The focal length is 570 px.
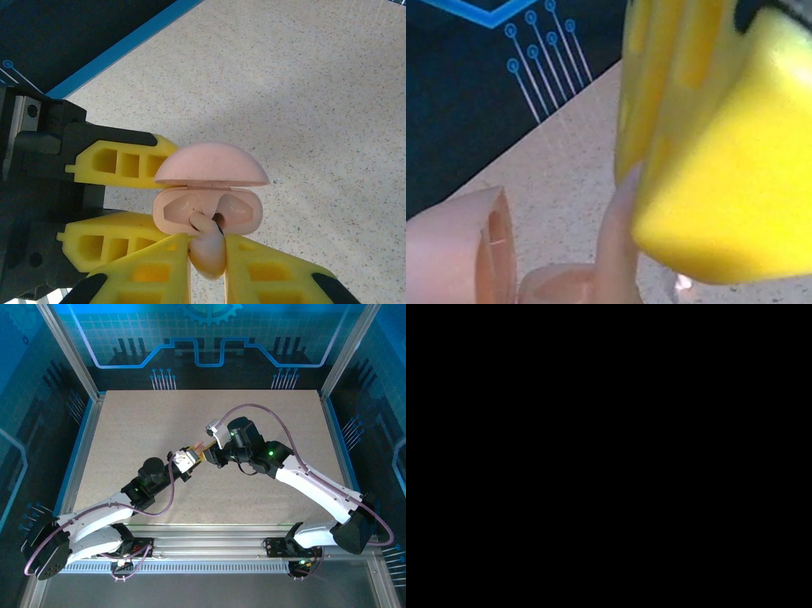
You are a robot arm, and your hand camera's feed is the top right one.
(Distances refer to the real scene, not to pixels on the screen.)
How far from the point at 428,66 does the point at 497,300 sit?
0.602 meters

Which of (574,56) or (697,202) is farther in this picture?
(574,56)

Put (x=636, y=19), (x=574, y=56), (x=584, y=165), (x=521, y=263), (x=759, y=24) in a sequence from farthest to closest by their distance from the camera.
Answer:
(x=574, y=56)
(x=584, y=165)
(x=521, y=263)
(x=636, y=19)
(x=759, y=24)

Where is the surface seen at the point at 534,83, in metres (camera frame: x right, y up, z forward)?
(-0.098, 0.089, 0.744)

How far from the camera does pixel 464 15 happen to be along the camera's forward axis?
2.163 feet

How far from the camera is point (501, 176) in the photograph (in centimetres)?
66.6

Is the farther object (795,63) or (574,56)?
(574,56)

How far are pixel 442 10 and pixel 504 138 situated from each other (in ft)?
0.564

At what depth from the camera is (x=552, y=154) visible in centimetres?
67.0

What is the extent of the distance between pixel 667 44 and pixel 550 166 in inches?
22.56

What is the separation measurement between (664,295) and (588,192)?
17.9 centimetres

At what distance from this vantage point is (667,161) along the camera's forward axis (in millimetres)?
62

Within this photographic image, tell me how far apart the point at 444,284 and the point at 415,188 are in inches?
23.90

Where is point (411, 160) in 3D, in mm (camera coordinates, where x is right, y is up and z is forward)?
(-223, -10, 629)

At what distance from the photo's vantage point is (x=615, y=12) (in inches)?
32.91

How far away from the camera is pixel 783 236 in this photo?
61 mm

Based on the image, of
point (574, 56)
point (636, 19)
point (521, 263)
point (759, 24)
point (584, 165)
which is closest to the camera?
point (759, 24)

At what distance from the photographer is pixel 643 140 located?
0.276 feet

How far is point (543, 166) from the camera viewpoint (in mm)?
654

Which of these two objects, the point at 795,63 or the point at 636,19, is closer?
the point at 795,63

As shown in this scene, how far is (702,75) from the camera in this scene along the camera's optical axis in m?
0.064

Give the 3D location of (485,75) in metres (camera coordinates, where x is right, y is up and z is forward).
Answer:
(-0.151, 0.093, 0.688)
